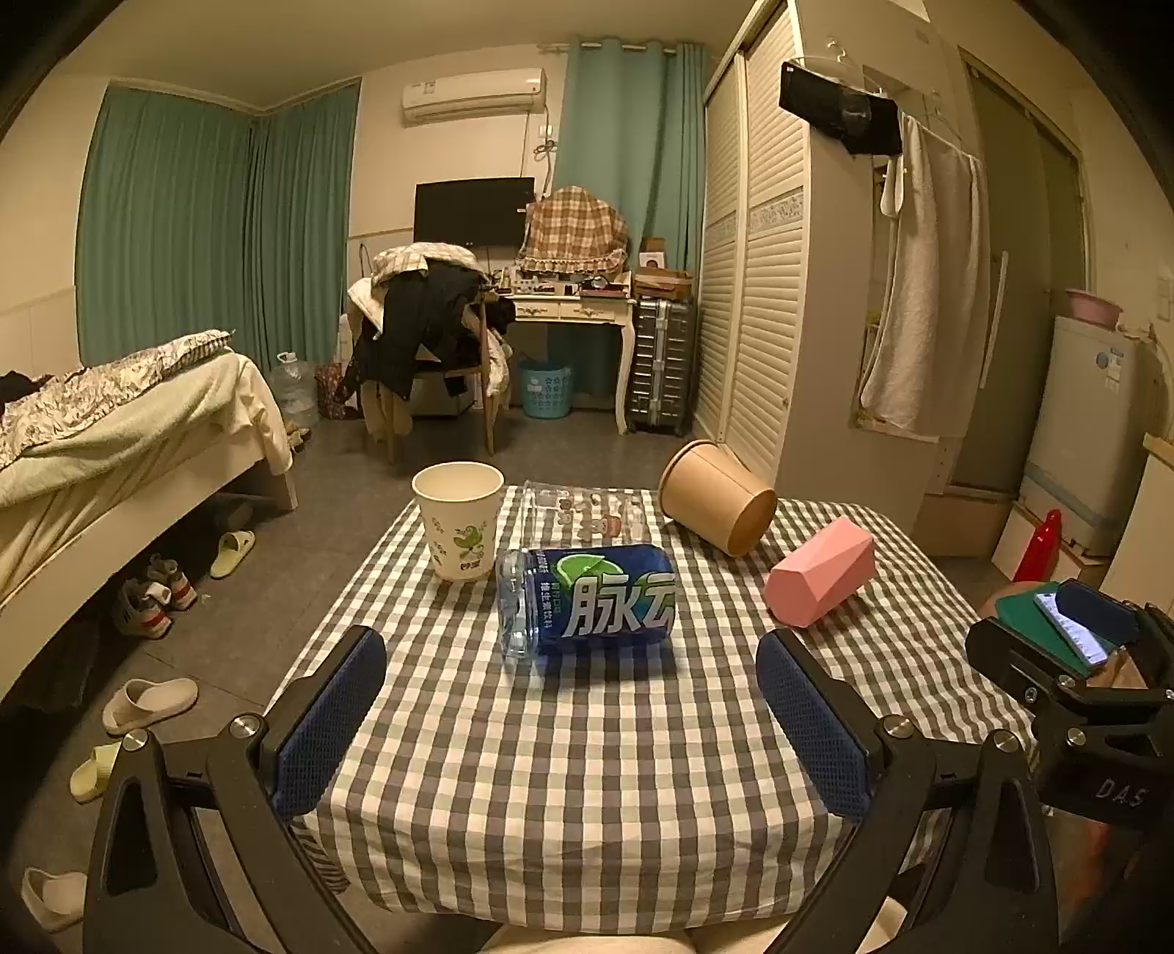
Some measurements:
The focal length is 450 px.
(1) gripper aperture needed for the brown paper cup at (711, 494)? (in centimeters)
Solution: 7.5 cm
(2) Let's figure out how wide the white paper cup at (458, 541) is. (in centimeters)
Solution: 5.6 cm
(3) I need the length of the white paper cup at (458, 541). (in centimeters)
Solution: 9.7 cm
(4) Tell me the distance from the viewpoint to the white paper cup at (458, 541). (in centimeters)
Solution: 33.4 cm
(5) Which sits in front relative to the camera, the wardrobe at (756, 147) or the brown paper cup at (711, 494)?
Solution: the brown paper cup
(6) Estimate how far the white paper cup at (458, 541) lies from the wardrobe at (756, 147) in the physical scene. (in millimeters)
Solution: 1956 mm
